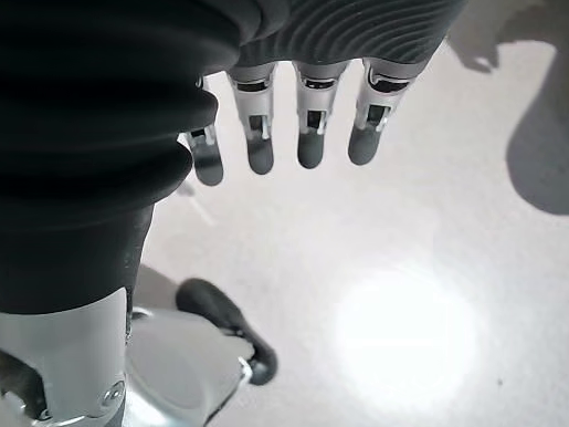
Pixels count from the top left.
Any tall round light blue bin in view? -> nope
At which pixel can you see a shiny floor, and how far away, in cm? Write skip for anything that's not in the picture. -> <470, 270>, 57.4 centimeters
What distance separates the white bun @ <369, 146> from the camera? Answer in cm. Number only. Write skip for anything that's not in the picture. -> skip
